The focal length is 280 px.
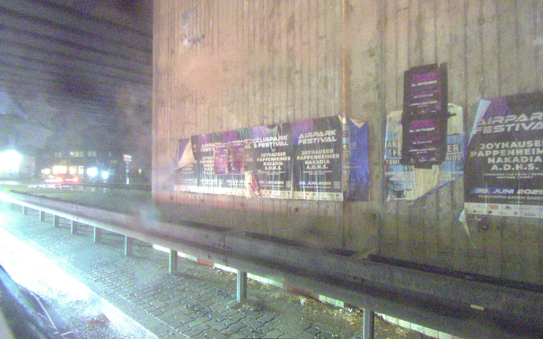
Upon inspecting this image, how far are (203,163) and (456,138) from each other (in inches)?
122

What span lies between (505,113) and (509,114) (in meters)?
0.03

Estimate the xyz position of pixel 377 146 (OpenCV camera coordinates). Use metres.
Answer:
(1.02, -0.20, 2.59)

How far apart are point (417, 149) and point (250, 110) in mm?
1965

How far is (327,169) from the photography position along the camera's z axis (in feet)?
9.34

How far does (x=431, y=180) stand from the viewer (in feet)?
7.48

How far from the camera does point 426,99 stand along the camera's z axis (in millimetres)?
2285

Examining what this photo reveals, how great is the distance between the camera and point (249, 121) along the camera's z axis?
11.7 feet

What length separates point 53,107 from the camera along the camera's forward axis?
1522 cm

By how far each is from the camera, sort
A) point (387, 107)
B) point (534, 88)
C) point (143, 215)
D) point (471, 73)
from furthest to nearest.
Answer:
point (143, 215) → point (387, 107) → point (471, 73) → point (534, 88)

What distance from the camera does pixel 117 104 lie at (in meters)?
15.2

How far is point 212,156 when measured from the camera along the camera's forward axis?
3986mm

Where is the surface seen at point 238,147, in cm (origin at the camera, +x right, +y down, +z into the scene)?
(-38, -26, 369)

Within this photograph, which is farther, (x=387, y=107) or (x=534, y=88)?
(x=387, y=107)

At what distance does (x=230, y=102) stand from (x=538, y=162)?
3.09 m

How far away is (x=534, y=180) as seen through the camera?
6.22ft

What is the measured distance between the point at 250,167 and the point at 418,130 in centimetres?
190

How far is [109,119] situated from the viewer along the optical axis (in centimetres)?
1862

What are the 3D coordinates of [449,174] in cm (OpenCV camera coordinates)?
(143, 4, 222)

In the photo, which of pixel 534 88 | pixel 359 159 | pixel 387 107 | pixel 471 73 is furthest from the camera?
pixel 359 159

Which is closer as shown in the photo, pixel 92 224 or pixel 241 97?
pixel 241 97

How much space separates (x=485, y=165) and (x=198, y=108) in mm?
3494

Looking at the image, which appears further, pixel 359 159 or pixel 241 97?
pixel 241 97
